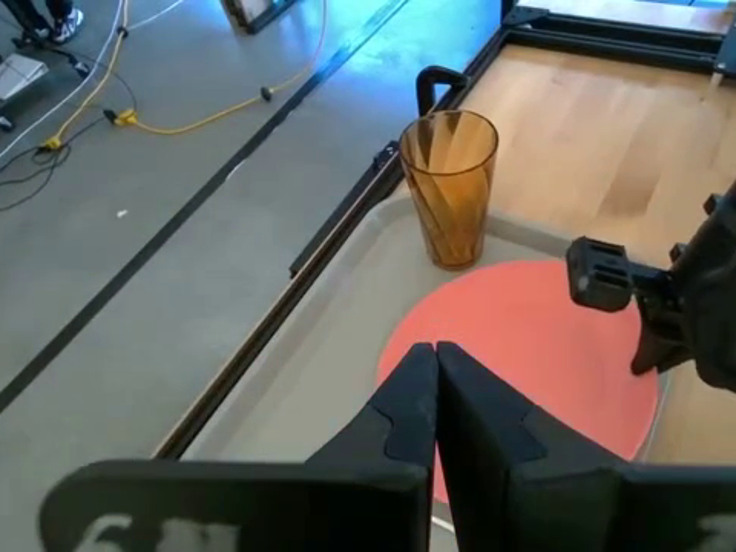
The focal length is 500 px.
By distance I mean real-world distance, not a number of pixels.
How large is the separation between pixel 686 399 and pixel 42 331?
74.66 inches

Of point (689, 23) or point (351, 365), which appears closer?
point (351, 365)

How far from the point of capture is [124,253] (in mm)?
1864

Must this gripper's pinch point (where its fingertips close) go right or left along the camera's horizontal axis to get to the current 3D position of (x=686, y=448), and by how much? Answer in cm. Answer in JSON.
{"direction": "right", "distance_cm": 25.4}

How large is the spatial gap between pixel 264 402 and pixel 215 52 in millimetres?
2623

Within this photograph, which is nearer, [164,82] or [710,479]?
[710,479]

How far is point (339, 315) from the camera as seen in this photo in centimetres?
54.5

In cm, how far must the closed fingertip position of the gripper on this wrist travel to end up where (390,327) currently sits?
41.7

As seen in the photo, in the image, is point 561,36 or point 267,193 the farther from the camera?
point 267,193

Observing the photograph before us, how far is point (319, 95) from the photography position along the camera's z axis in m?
2.27

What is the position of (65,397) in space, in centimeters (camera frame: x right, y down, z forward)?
(-93.1, 37.5, 153.4)

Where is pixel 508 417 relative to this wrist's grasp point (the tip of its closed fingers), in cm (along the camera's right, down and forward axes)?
(0.7, 0.0, -3.9)

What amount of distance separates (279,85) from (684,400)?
7.571 feet

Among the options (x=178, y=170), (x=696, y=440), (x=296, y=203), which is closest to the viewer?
(x=696, y=440)

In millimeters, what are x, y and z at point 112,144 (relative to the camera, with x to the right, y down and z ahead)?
(-1168, -600, 2296)

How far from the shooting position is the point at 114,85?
8.581ft

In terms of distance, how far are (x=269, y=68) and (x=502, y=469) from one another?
2694 millimetres

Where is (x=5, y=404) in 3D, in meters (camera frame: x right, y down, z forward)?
(-1.130, 0.399, 1.557)

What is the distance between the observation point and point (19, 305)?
1801 millimetres

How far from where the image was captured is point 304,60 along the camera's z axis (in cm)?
247.8

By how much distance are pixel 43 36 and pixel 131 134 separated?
107.9 centimetres

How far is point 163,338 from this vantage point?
1.60m

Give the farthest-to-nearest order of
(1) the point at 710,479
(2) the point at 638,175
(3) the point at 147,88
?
1. (3) the point at 147,88
2. (2) the point at 638,175
3. (1) the point at 710,479

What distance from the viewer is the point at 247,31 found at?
274.6cm

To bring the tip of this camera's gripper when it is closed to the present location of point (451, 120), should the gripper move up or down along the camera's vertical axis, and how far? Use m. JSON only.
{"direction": "up", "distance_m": 0.171}

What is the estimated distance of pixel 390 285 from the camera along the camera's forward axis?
55.7 centimetres

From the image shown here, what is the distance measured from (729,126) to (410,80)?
1779 mm
